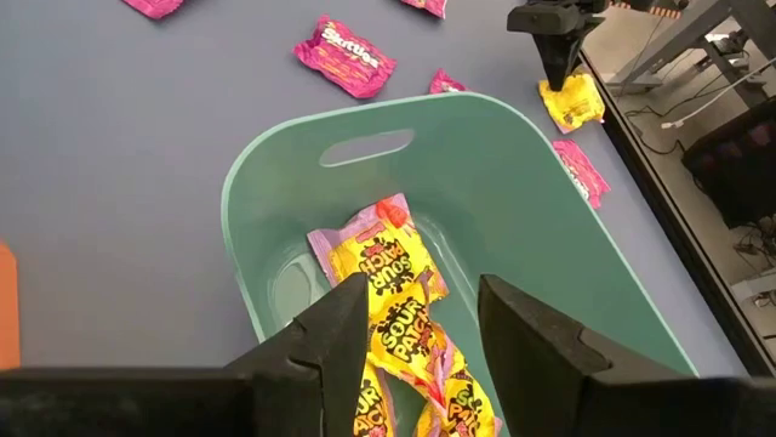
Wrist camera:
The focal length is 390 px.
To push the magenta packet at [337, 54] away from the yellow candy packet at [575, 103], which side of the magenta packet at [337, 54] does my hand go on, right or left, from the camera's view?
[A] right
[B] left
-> A
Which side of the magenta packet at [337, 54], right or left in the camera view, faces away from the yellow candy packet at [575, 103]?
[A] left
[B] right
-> A
